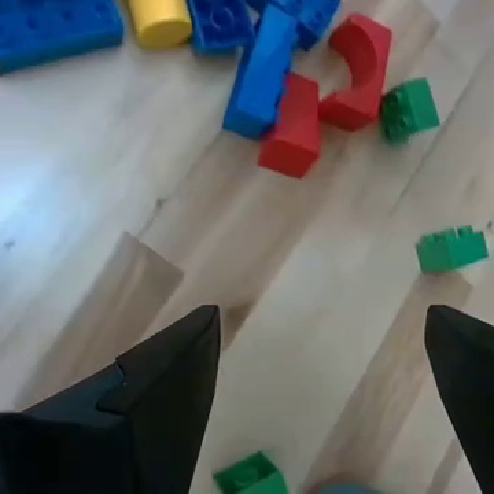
**Question:** I'd like to know the width of the green brick seen at 408,110. (in centimetres) No need to be exact.
**Answer:** 3 cm

**Question:** The studded blue block seen at 233,36 is how far from the camera in centimetres? No need to be exact.
**Answer:** 24 cm

**Question:** what's the real distance the green brick seen at 408,110 to the studded blue block seen at 233,36
(in centimetres) No need to be exact.
**Answer:** 11 cm

